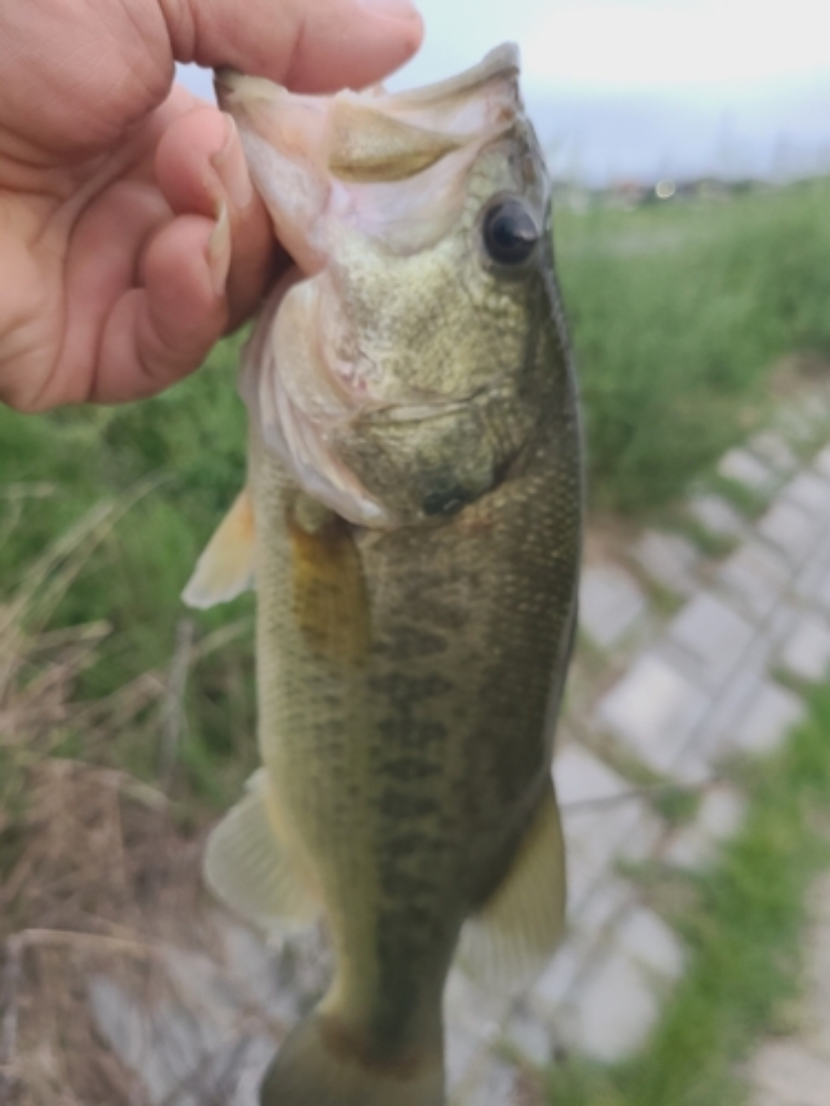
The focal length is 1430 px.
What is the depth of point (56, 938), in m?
2.04
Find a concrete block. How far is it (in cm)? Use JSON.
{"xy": [651, 711], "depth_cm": 315.1}
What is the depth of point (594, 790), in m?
2.89
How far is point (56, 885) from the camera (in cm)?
208.6
